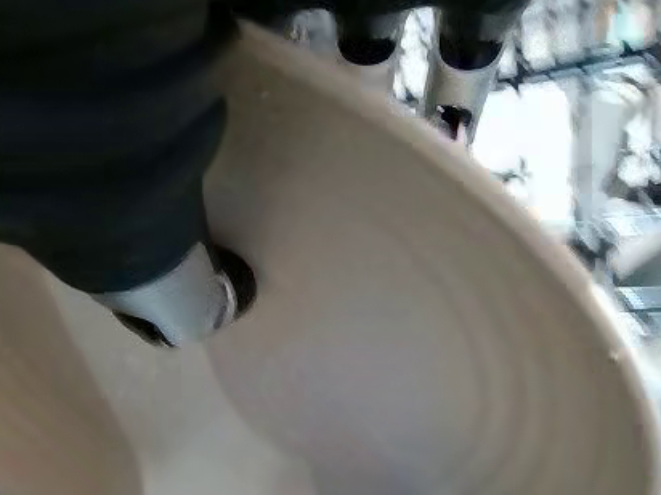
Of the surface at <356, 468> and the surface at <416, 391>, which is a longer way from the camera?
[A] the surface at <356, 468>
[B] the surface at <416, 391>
A
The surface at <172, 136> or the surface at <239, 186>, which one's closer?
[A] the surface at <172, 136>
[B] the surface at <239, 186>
A
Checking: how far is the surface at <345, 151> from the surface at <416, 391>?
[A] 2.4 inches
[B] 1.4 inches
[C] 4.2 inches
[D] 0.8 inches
A
